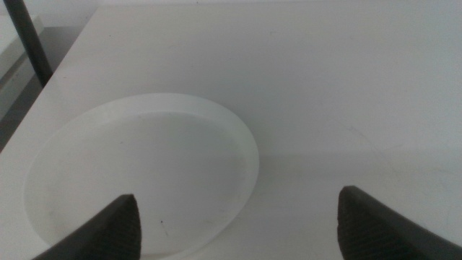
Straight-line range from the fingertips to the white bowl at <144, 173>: 0.182 m.
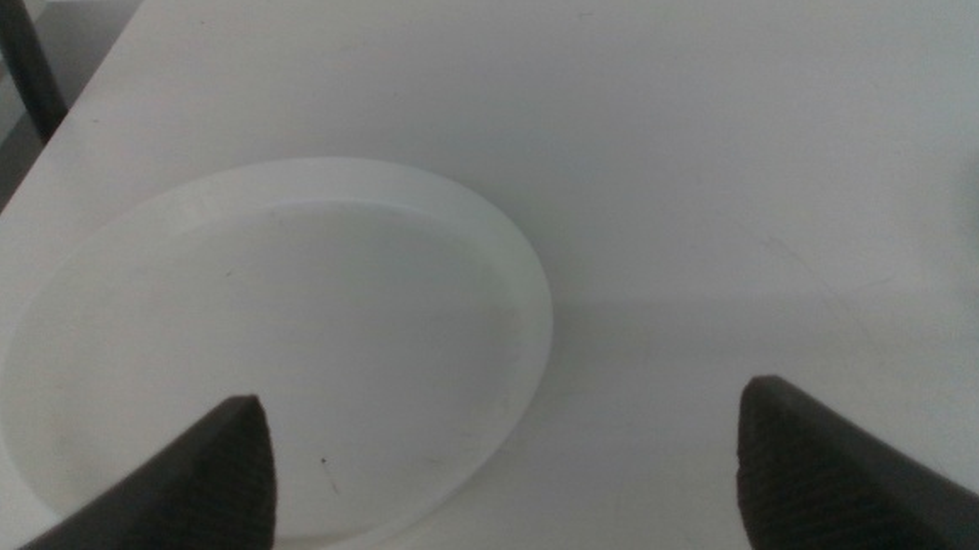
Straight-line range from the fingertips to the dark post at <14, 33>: 0.373 m.
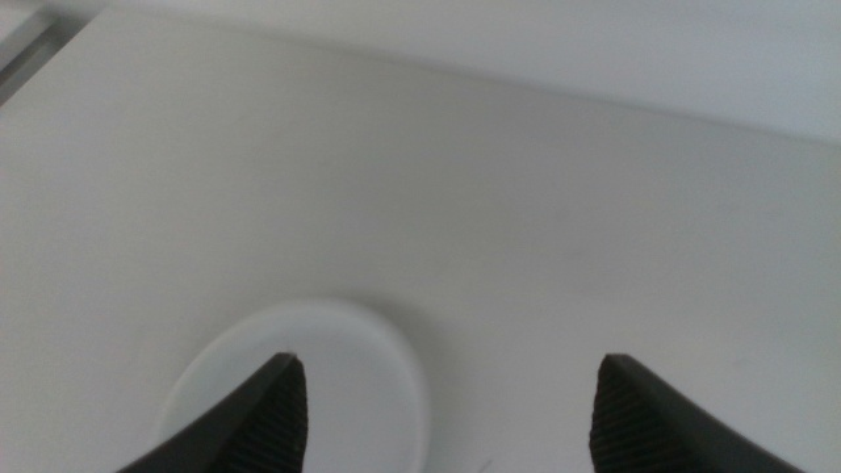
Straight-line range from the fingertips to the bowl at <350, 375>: 0.320 m.
